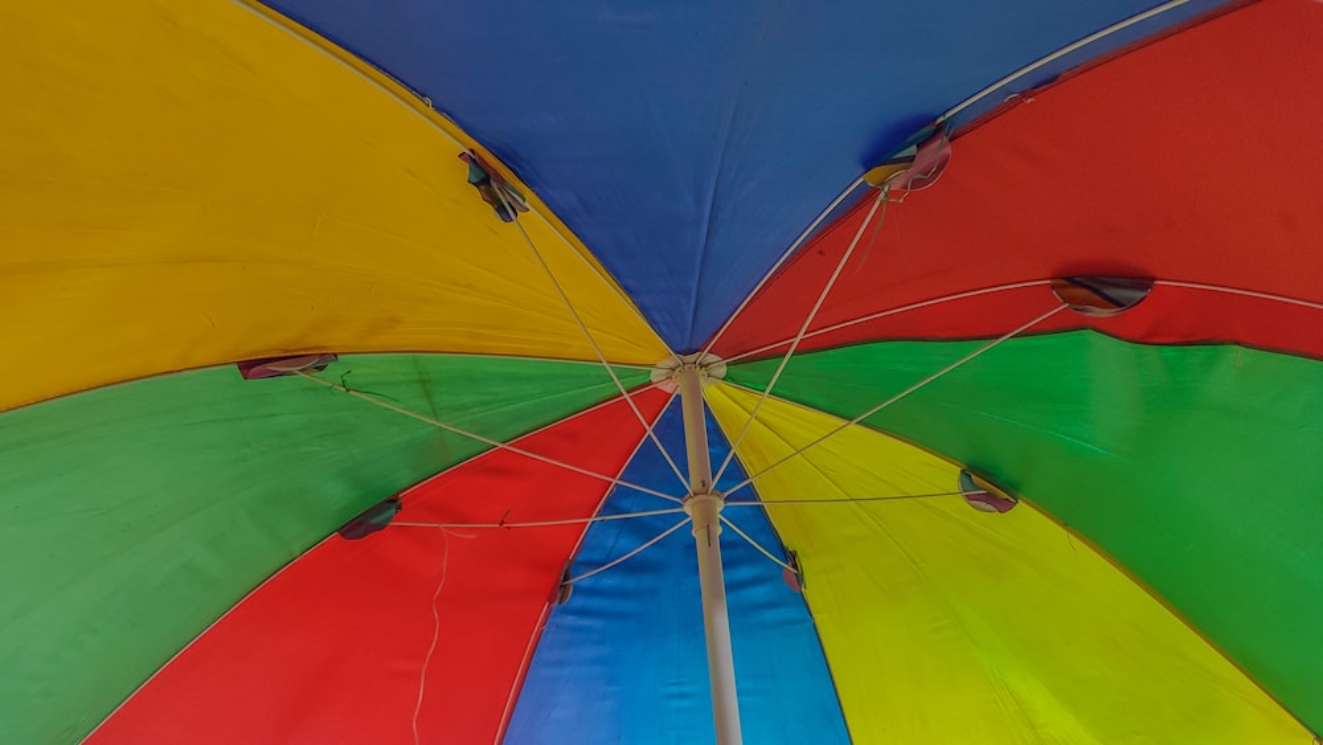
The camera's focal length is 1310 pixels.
Query: For the log: distance between the umbrella hub at (684, 364) and the umbrella rib at (488, 439)?
Result: 22 centimeters
Query: What is the depth value of the umbrella rib at (488, 439)?
Result: 137 centimeters
Query: In the real world, how long is the umbrella hub at (684, 364)?
Result: 8 centimeters
